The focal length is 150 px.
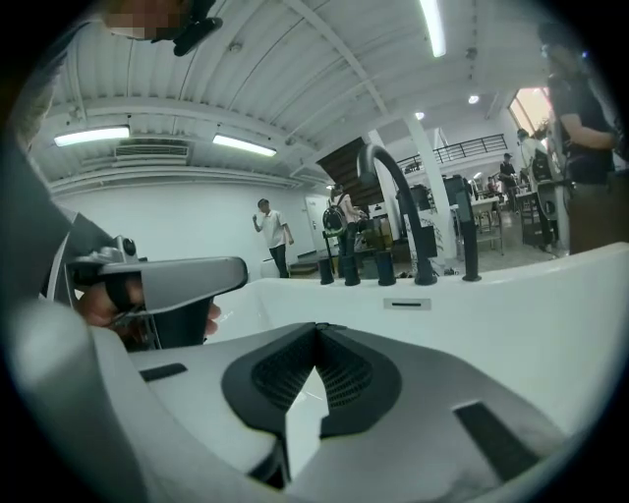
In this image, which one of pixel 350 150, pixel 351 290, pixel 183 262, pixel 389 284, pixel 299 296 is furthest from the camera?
pixel 350 150

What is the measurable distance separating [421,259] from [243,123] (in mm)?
2699

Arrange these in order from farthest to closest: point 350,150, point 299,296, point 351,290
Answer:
point 350,150 > point 299,296 > point 351,290

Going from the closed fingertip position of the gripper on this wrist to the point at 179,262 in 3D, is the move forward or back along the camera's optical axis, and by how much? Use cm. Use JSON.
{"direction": "back", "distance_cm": 2.5}

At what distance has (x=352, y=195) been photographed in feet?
14.64

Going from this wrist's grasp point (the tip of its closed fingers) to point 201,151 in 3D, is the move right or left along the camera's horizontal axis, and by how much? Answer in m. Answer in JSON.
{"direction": "left", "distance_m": 2.159}

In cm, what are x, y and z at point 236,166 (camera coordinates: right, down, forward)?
(-188.0, -196.4, 299.7)

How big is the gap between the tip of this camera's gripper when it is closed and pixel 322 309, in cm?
40.3

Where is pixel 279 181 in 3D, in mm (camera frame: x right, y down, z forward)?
(-962, -1808, 3666)

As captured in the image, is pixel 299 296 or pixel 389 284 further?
pixel 299 296

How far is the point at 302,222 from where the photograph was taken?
463.3 centimetres

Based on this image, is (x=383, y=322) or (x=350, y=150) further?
(x=350, y=150)

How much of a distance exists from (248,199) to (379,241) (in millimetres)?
3103

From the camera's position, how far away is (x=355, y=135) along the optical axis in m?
2.47

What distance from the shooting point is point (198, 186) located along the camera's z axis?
249.0 cm

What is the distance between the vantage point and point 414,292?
0.29 m

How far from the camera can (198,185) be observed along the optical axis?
2.49 m

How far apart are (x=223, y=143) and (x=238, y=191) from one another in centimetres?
148.4

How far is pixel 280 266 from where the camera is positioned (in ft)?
9.56

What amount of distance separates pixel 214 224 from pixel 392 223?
11.834ft

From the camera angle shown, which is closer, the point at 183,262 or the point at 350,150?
the point at 183,262

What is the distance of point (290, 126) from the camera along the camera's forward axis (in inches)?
87.22

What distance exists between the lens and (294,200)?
447.7 cm

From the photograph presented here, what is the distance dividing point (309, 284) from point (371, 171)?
0.42 m

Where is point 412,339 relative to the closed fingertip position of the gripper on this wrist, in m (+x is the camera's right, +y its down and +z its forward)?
(0.245, 0.170, 0.190)

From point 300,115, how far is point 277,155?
121.8 centimetres

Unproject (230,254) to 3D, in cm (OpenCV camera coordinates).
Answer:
(-183.4, 11.6, 292.9)
